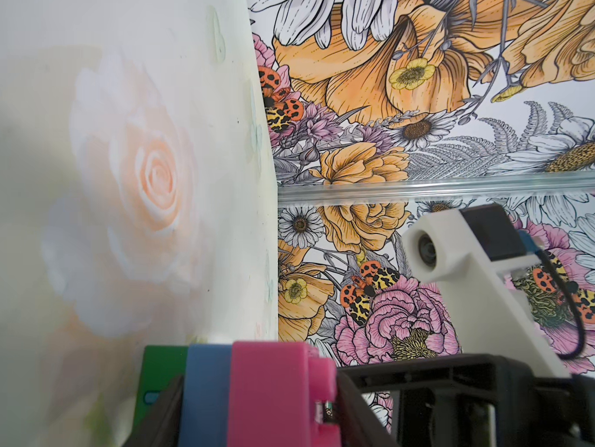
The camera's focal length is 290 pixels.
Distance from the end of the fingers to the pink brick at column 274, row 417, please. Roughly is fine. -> 1 in
